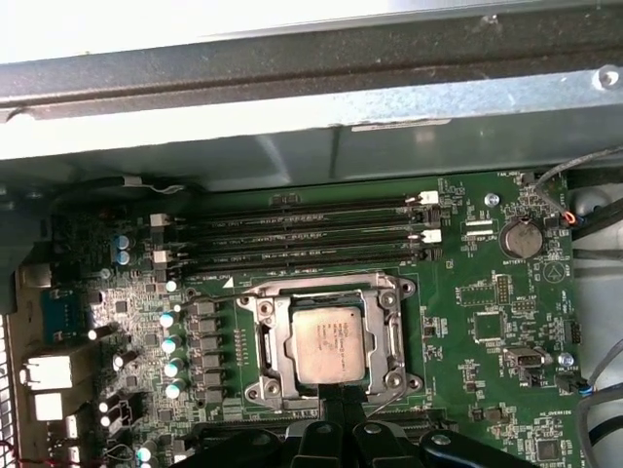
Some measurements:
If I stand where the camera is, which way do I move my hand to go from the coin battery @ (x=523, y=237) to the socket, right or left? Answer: Left.
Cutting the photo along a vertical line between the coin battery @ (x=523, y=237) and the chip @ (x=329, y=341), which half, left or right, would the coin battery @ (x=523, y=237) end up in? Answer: Right.
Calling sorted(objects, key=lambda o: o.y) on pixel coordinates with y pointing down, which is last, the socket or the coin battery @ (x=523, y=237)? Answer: The socket.
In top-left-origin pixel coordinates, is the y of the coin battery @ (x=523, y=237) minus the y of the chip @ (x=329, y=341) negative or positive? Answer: Negative.
